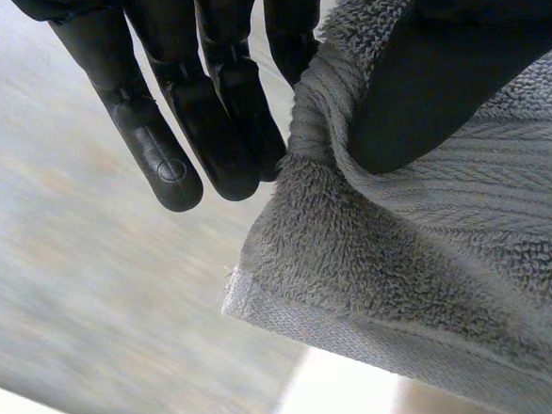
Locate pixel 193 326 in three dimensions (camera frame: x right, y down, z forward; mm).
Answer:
(-119, 174, 536)

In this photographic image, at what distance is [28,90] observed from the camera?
1.607ft

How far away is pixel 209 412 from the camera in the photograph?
541 mm

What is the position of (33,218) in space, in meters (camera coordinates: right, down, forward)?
(-0.324, 0.016, 0.491)

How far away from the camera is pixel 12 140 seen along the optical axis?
0.486 m

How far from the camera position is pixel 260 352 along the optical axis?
558 mm

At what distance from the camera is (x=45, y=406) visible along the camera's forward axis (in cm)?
48.1

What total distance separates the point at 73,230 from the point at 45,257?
50 millimetres

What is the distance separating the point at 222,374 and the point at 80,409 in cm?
19.5

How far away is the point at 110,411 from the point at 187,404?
0.104m

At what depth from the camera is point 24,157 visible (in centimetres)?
48.9

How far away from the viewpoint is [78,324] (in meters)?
0.503

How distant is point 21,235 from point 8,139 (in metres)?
0.128

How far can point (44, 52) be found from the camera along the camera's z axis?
1.621 feet
